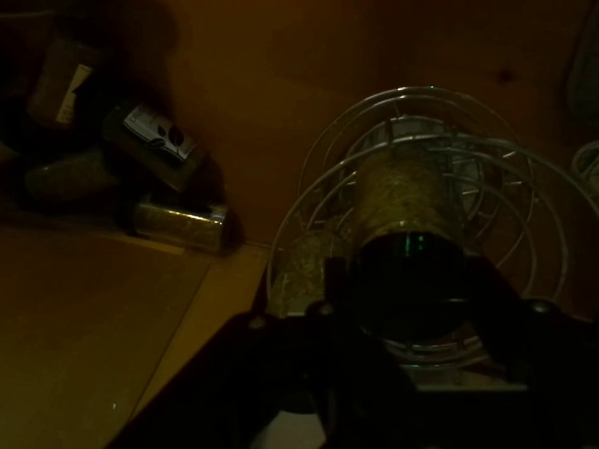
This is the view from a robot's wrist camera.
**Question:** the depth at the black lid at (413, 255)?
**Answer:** about 15.9 cm

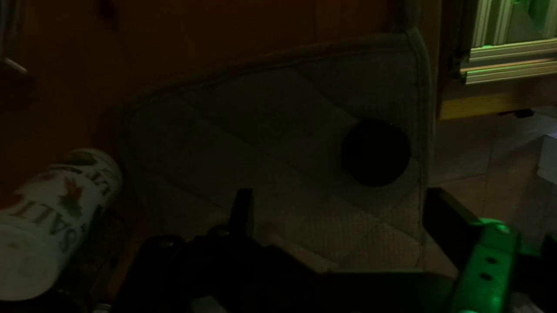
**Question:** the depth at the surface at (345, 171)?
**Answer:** about 23.2 cm

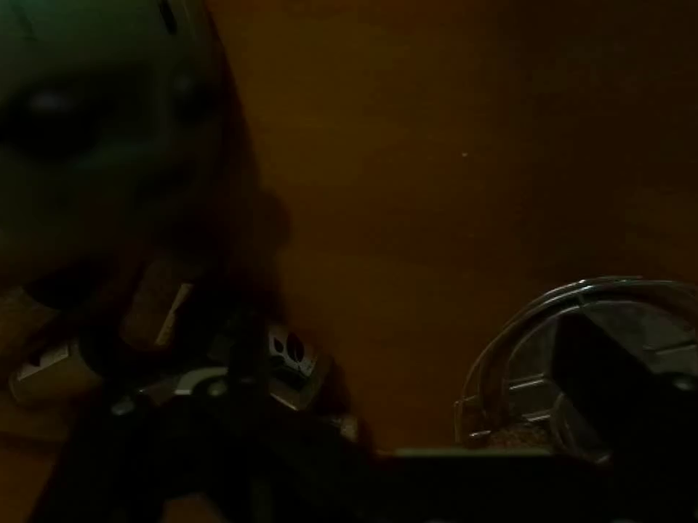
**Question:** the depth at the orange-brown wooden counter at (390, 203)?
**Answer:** about 32.0 cm

